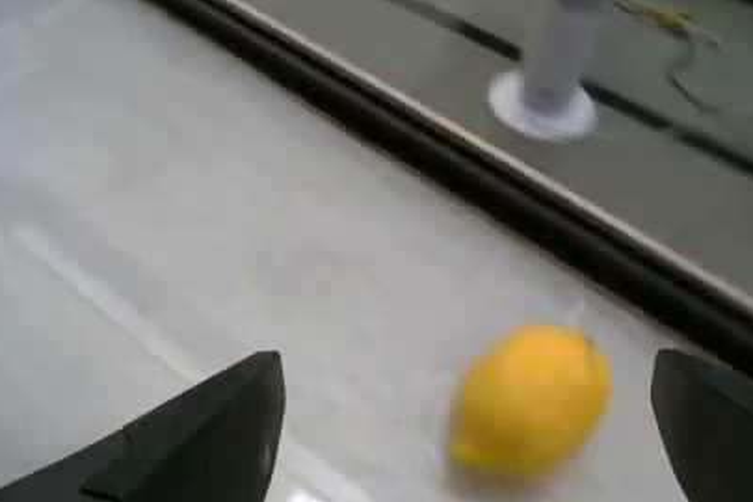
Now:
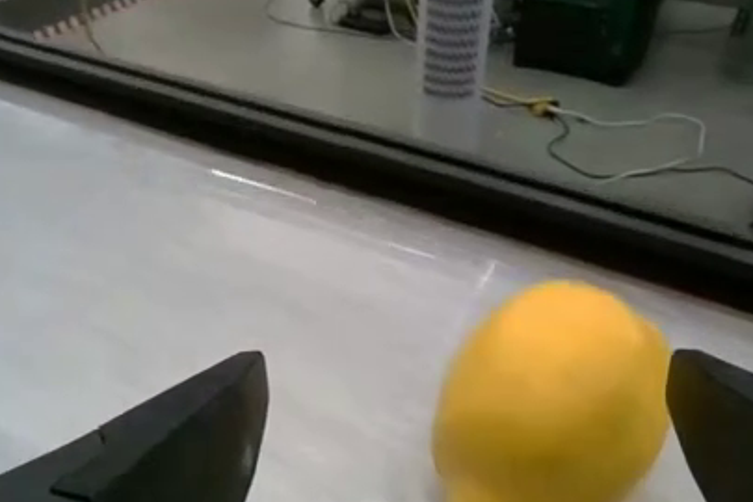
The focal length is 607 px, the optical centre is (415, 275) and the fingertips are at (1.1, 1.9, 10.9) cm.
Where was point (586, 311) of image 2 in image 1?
[558, 352]
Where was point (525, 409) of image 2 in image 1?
[505, 411]
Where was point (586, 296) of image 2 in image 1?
[567, 344]
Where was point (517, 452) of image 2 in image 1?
[497, 435]
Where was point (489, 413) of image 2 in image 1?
[485, 407]
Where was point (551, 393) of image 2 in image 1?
[522, 405]
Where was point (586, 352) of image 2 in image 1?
[550, 384]
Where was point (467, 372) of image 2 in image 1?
[479, 377]
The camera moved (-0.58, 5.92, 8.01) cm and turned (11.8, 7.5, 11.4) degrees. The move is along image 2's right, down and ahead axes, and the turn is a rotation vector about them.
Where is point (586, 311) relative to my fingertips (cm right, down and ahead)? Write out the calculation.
Same point in image 1: (558, 352)
Lens distortion: small
Corrected for the turn = (558, 352) rotated by (-11.8, -7.5, -11.4) degrees = (506, 457)
Disparity in y = 457 − 311 = 146 px
Pixels from centre = 457 − 275 = 182 px
Depth = (focal length × move down − pixels from centre × move ahead) / disparity = (607 × 5.92 − 182 × 8.01) / 146 = (3593.44 − 1457.82) / 146 = 2135.62 / 146 = 14.6 cm
Right of the camera = (x − centre x) × depth / focal length = (586 − 415) × 14.6 / 607 = 4.1 cm
Down from the camera = (y − centre y) × depth / focal length = (311 − 275) × 14.6 / 607 = 0.9 cm
Offset = (right, down, depth) − fingertips = (4.1, 0.9, 14.6) − (1.1, 1.9, 10.9) = (3.0, -1.0, 3.7) cm
Is that point where the fingertips would close? no
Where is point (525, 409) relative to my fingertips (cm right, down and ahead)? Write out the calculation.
Same point in image 1: (505, 411)
Lens distortion: small
Corrected for the turn = (505, 411) rotated by (-11.8, -7.5, -11.4) degrees = (468, 533)
Disparity in y = 533 − 409 = 124 px
Pixels from centre = 533 − 275 = 258 px
Depth = (focal length × move down − pixels from centre × move ahead) / disparity = (607 × 5.92 − 258 × 8.01) / 124 = (3593.44 − 2066.58) / 124 = 1526.86 / 124 = 12.3 cm
Right of the camera = (x − centre x) × depth / focal length = (525 − 415) × 12.3 / 607 = 2.2 cm
Down from the camera = (y − centre y) × depth / focal length = (409 − 275) × 12.3 / 607 = 2.7 cm
Offset = (right, down, depth) − fingertips = (2.2, 2.7, 12.3) − (1.1, 1.9, 10.9) = (1.1, 0.8, 1.4) cm
Is that point where the fingertips would close? maybe
